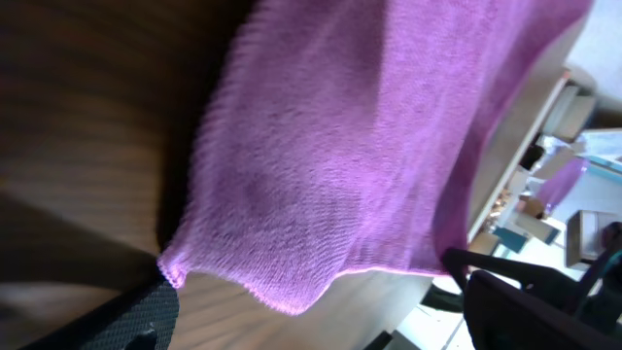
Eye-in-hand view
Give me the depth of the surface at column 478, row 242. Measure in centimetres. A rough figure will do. Close to 121 cm.
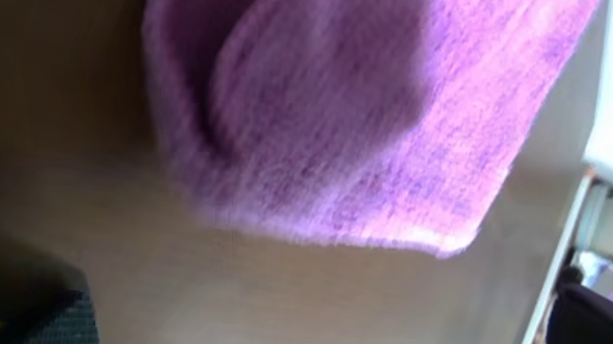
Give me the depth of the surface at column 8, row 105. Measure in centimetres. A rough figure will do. Close to 8 cm.
